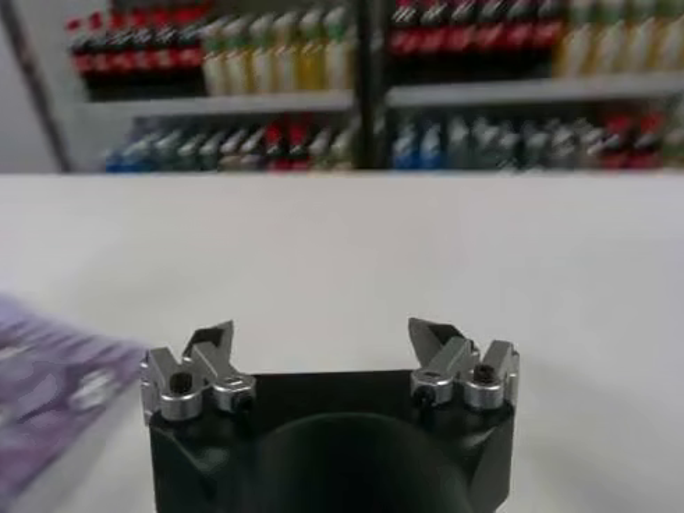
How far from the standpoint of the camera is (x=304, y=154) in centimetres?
141.3

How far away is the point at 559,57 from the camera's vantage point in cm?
120.4

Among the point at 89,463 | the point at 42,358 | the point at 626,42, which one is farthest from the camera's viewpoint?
the point at 626,42

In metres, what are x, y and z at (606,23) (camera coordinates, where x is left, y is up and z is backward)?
(-0.648, 0.572, -1.141)

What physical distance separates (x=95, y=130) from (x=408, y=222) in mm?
1453

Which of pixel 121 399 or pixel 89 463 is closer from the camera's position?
pixel 89 463

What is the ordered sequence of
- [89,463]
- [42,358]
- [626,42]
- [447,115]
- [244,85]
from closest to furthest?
[89,463] < [42,358] < [626,42] < [244,85] < [447,115]

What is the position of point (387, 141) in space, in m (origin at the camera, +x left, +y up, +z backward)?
(-0.132, 0.331, -1.341)

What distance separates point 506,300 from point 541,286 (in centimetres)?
3.4

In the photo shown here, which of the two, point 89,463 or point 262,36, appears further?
point 262,36

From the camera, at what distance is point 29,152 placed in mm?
2267

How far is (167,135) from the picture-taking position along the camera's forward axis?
152.9 centimetres

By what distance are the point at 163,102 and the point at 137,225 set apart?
1.006 m

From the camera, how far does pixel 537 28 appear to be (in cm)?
117.3

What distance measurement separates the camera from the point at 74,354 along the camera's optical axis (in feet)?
1.080

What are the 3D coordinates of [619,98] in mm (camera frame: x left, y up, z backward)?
(-826, 471, -1388)

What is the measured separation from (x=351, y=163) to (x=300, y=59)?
12.96 inches

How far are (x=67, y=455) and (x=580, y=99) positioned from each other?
156.6cm

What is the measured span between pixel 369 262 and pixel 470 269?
0.085m

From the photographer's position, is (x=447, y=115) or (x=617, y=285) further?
(x=447, y=115)

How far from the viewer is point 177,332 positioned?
0.343m

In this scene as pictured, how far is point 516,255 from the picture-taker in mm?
398

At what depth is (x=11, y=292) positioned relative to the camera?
1.339ft
